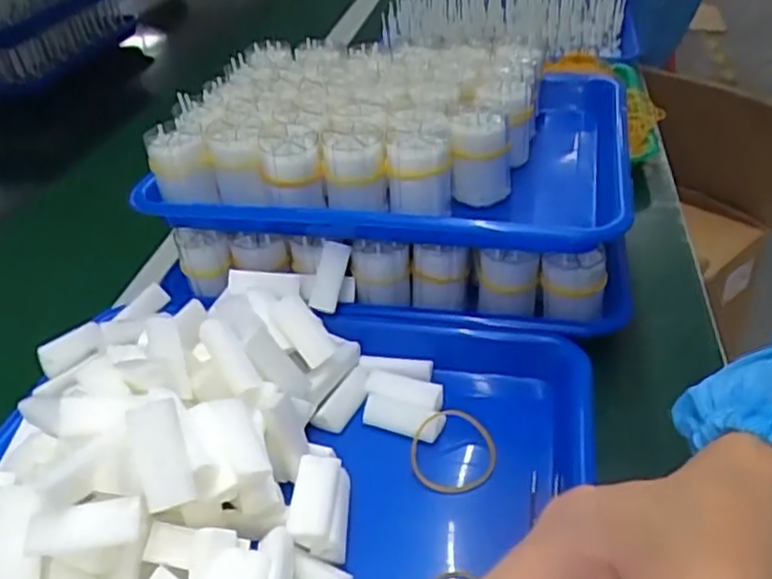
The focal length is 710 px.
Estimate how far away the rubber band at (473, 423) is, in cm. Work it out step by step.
Edges: (409, 453), (496, 453)
True span ~ 4.9 cm
Span in pixels = 496 - 409 = 87 px
Depth = focal length * true span / span in pixels = 710 * 4.9 / 87 = 40.0 cm
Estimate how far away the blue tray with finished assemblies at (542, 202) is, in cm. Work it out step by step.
Edges: (137, 183), (633, 183)
True span ~ 37.6 cm
Span in pixels = 633 - 137 = 496 px
Depth = focal length * true span / span in pixels = 710 * 37.6 / 496 = 53.8 cm
